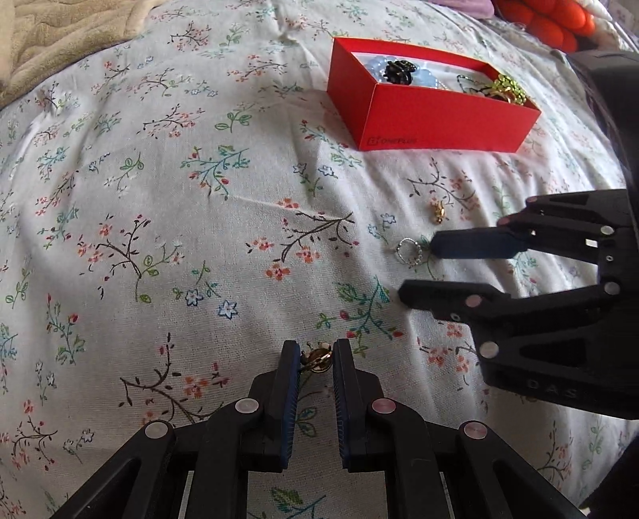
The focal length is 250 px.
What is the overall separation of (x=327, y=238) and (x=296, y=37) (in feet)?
0.982

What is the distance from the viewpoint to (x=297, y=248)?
15.6 centimetres

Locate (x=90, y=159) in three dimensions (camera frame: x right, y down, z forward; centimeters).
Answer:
(-20.0, -9.5, 18.2)

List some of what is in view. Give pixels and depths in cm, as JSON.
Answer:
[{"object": "small gold earring", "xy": [316, 361], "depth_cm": 12.4}, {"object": "red box", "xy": [435, 118], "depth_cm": 18.7}, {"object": "floral sheet", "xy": [159, 199], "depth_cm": 16.4}]

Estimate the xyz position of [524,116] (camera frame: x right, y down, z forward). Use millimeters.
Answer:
(186, -139, 191)

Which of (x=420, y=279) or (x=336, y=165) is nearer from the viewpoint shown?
(x=420, y=279)

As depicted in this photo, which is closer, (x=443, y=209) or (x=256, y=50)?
(x=443, y=209)

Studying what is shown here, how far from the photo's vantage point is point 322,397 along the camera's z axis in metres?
0.121

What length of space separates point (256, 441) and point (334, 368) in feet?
0.136

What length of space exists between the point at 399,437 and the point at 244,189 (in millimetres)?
155

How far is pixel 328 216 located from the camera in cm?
16.7

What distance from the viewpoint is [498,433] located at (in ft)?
0.382

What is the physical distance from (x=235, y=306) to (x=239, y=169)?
0.302ft

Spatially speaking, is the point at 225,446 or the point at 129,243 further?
the point at 129,243

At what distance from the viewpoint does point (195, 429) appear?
72mm

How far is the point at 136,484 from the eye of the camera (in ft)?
0.144

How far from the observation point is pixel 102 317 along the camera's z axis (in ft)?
0.414

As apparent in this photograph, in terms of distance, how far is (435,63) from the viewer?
0.731 ft
